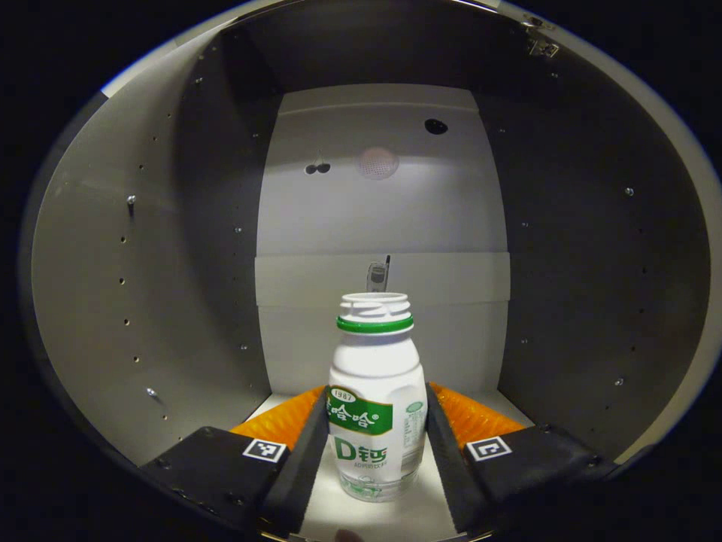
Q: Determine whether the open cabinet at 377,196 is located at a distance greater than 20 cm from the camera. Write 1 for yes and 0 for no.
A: 1
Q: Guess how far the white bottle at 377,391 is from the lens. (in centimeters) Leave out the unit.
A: 9.8
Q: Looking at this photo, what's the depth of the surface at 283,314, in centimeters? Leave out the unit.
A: 29.9
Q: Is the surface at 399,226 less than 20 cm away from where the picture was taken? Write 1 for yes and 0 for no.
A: 0
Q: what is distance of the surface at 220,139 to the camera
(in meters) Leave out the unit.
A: 0.199
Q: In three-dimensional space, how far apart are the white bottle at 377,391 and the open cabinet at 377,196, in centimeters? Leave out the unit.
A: 26.7
